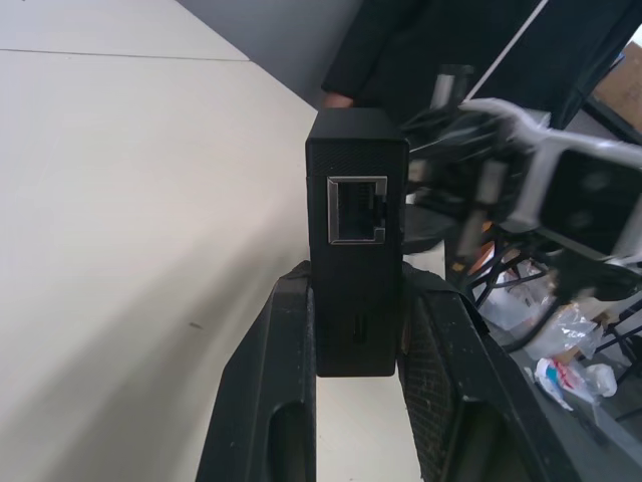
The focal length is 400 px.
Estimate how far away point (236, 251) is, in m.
0.26
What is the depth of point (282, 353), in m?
0.07
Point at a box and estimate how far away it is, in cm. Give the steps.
Location: (353, 242)
Endpoints: (309, 242), (400, 242)
Apparent size = 400 - 309 = 91 px
Real size ≈ 2.0 cm
Depth = focal length * real size / apparent size = 400 * 2.0 / 91 = 8.8 cm
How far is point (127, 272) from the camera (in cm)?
19.5
